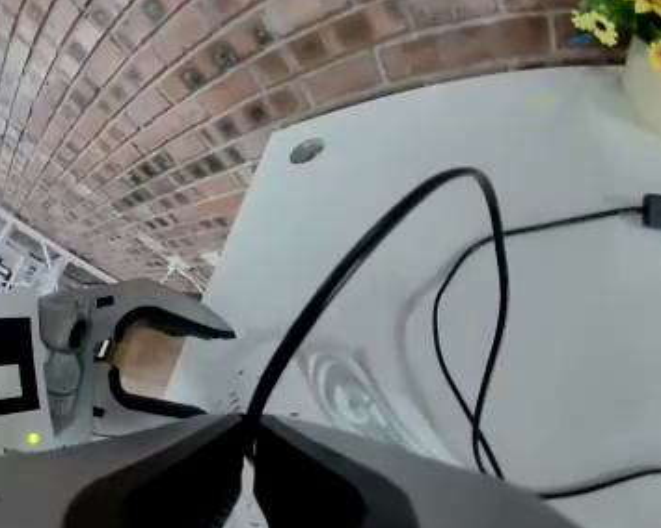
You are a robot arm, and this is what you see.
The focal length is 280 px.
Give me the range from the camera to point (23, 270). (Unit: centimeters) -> 152.8 centimeters
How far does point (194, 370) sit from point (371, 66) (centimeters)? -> 47.0 centimeters
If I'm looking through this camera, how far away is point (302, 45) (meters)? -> 0.354 meters
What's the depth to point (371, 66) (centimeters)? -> 37.4 centimeters
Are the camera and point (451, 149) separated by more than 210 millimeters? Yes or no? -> Yes
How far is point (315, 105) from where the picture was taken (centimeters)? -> 43.9 centimeters
